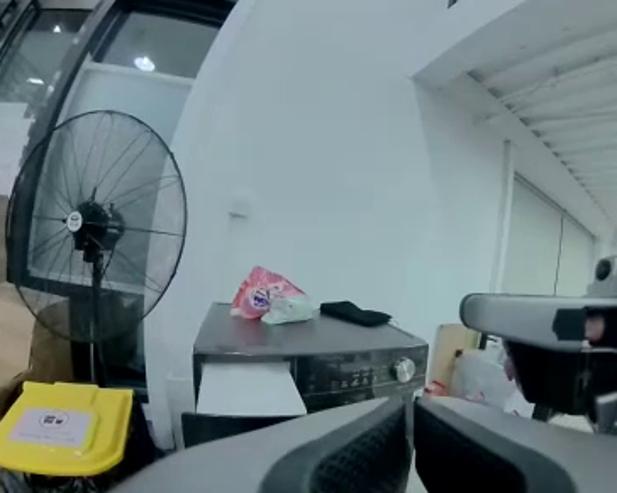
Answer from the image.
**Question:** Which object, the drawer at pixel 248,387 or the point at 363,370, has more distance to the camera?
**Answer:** The point at 363,370.

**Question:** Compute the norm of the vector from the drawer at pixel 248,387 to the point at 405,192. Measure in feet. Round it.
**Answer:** 5 ft.

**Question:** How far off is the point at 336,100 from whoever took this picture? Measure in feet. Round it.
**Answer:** 5 ft.

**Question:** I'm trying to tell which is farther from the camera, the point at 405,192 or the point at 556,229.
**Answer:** The point at 556,229.

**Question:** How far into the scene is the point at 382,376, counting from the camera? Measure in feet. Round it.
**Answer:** 2 ft.

